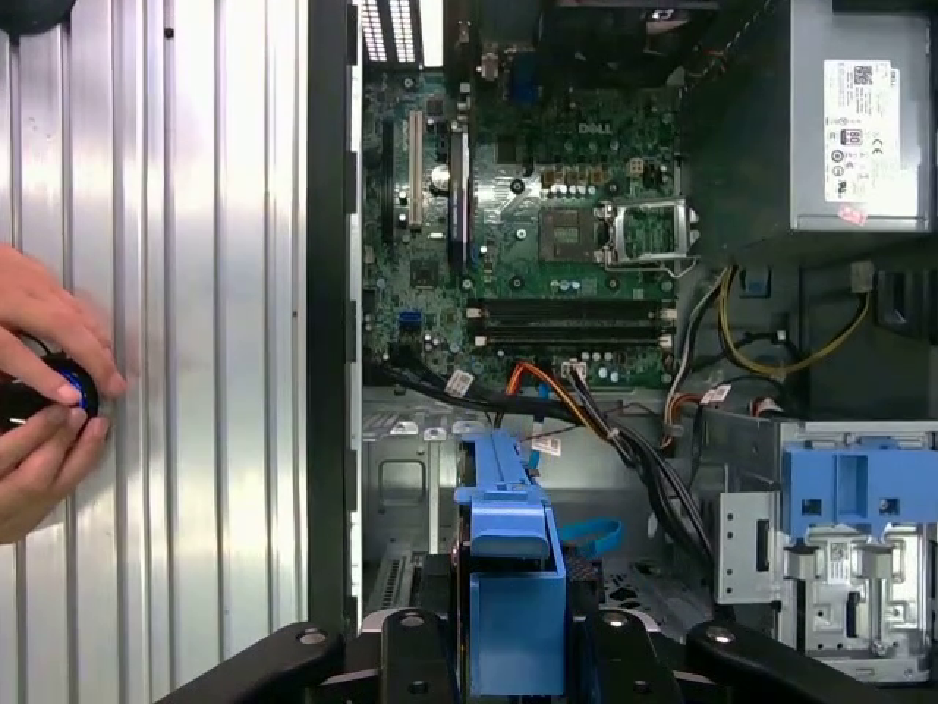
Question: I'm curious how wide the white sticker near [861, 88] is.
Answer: Probably around 4.1 centimetres.

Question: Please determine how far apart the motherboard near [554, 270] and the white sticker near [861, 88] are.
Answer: About 21.6 centimetres apart.

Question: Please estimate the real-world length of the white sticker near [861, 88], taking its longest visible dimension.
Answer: It's about 7.8 centimetres long.

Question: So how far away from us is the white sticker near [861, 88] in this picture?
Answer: Its depth is about 31.6 centimetres.

